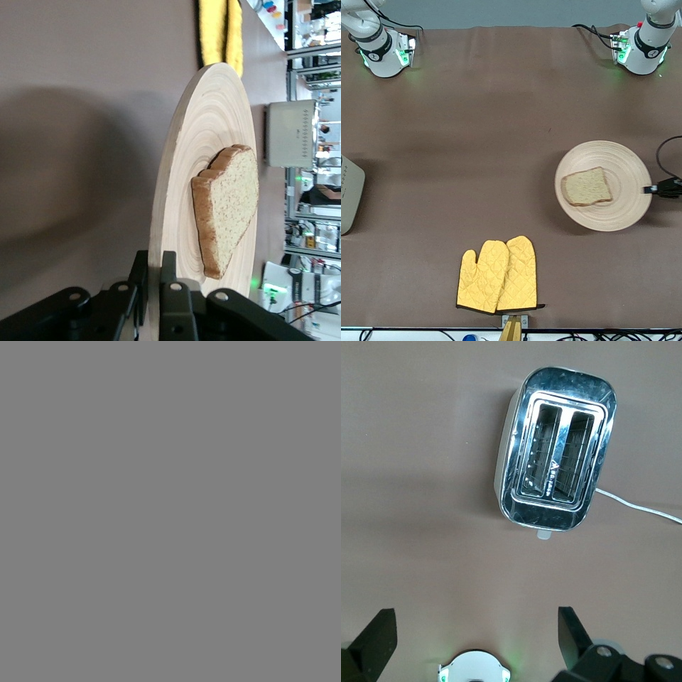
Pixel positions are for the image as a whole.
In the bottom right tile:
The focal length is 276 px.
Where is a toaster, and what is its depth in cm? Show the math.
Pixel: (558, 458)
Opposite edges: (531, 527), (573, 370)
Apparent size = √((573 - 531)² + (527 - 370)²) = 163 px
Actual size ≈ 24.5 cm
Depth = focal length × actual size / apparent size = 276 × 24.5 / 163 = 41.5 cm
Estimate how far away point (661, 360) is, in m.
0.569
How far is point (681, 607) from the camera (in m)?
0.729
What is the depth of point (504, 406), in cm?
57.5
